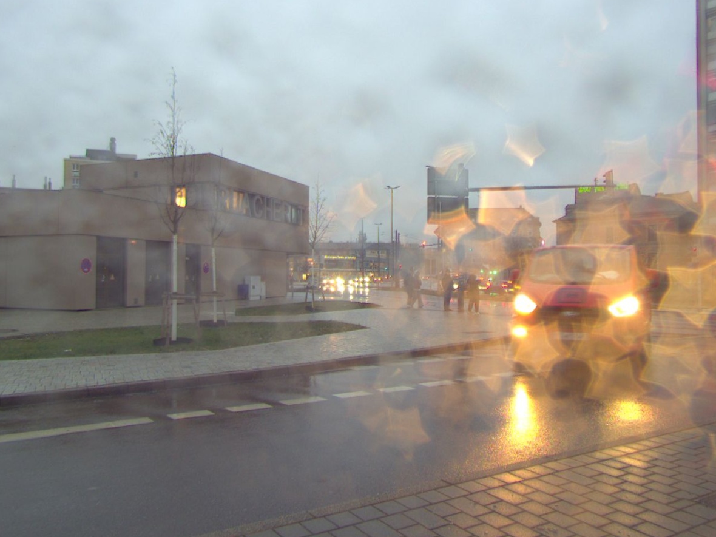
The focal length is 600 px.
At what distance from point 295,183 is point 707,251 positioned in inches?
1835

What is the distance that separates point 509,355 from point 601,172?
22394mm

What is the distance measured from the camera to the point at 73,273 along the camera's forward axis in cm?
2198

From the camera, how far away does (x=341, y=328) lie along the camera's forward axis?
15600 millimetres

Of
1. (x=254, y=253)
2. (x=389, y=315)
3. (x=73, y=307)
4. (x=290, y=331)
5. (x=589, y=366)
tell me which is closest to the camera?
(x=589, y=366)

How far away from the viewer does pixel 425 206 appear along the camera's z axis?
26.5m

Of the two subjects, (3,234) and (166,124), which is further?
(3,234)

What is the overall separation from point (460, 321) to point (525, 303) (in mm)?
6977

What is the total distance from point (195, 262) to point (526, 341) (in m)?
22.9

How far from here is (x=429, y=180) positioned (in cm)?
2650

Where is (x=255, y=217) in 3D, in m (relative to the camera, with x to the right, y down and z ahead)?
(-6.18, -2.95, 35.38)

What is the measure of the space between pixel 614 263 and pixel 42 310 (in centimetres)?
2004

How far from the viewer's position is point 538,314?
1001cm

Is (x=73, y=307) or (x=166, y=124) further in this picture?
(x=73, y=307)

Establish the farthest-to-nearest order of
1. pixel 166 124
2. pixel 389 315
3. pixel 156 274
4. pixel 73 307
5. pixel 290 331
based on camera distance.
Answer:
pixel 156 274
pixel 73 307
pixel 389 315
pixel 290 331
pixel 166 124

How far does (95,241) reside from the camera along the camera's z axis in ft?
73.7

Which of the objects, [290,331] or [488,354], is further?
[290,331]

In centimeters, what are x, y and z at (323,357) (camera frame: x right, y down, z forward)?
(-59, 140, 982)

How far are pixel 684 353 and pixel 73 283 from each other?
20.1m

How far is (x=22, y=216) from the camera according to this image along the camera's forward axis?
74.6ft

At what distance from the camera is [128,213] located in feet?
81.2

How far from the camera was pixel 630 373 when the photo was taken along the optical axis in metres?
9.64

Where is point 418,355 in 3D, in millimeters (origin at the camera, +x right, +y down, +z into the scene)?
(1016, 1450, 10549)
